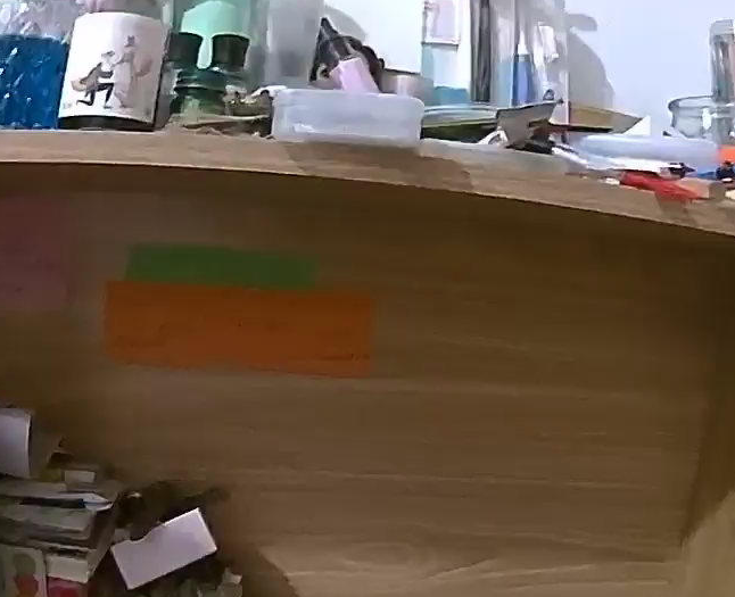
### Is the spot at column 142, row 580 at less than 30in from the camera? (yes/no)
Yes

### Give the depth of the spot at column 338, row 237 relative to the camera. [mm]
Approximately 533mm.

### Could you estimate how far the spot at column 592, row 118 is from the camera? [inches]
Maybe 20.9in.

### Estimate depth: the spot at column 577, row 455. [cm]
It's 57.9cm away.

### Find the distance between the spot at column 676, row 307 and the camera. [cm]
Around 58.0cm.

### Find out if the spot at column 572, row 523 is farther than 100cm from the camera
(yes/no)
No

